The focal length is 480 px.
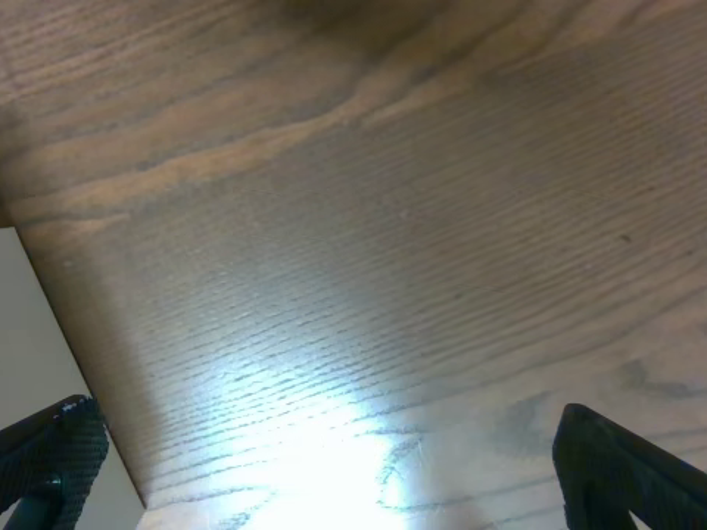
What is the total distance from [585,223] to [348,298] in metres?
0.138

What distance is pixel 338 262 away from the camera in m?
0.267

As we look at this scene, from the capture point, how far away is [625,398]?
0.291 metres

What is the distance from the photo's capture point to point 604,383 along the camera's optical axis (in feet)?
0.946

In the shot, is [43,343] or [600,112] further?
[600,112]

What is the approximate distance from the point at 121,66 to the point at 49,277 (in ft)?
0.402

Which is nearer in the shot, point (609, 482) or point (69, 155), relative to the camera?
point (609, 482)

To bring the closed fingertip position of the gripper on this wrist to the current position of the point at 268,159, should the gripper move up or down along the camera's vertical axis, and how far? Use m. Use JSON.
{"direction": "up", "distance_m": 0.091}

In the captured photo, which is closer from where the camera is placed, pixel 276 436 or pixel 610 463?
pixel 610 463

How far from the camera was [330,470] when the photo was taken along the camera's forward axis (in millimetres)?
286

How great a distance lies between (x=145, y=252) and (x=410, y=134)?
6.26 inches

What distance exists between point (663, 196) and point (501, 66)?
0.116 meters

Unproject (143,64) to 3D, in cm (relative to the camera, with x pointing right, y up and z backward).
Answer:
(-11.1, 10.6, -24.3)

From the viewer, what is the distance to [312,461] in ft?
0.933

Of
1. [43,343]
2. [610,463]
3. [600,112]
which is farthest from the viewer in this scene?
[600,112]

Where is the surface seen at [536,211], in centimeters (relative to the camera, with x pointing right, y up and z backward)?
(10.1, 3.0, -27.0)

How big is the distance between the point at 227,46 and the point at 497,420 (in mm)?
259

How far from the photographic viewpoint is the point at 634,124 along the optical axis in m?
0.266

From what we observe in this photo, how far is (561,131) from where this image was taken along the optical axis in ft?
0.867

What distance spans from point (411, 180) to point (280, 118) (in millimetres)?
78

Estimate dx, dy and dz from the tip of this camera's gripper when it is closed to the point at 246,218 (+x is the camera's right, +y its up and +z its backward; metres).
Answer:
(-0.052, 0.060, -0.165)

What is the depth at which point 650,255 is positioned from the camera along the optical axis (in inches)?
10.95

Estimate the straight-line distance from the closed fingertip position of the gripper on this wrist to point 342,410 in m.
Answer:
0.193

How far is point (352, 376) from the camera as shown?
278 mm

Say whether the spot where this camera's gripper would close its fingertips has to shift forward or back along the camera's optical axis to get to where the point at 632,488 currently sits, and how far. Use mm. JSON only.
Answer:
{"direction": "back", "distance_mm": 20}

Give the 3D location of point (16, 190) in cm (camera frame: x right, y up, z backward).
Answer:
(-18.4, 4.1, -24.8)

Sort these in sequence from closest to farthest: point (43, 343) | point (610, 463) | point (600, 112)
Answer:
point (610, 463) → point (43, 343) → point (600, 112)
